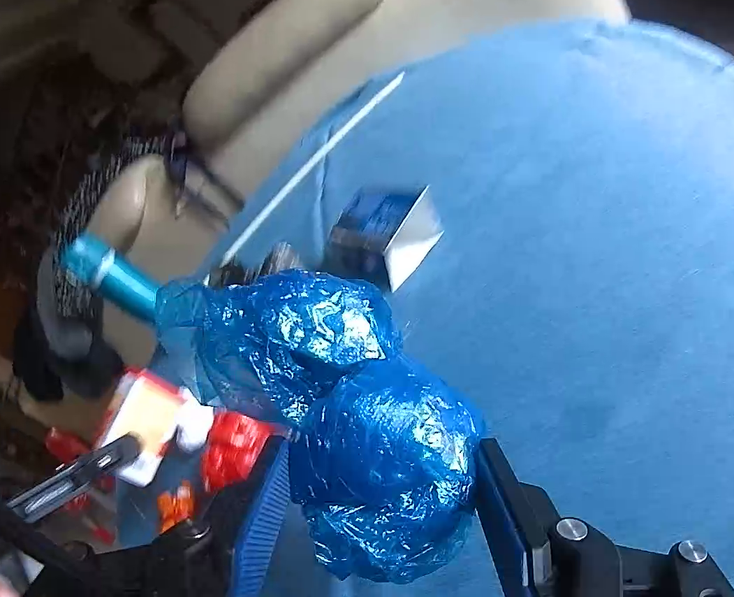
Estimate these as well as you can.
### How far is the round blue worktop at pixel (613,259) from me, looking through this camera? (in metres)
0.216 metres

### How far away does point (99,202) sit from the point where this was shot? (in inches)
35.8 inches

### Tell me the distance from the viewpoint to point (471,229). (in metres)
0.315 metres

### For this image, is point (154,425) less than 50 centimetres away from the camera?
Yes

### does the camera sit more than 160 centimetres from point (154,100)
Yes

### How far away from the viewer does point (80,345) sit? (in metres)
1.021 metres

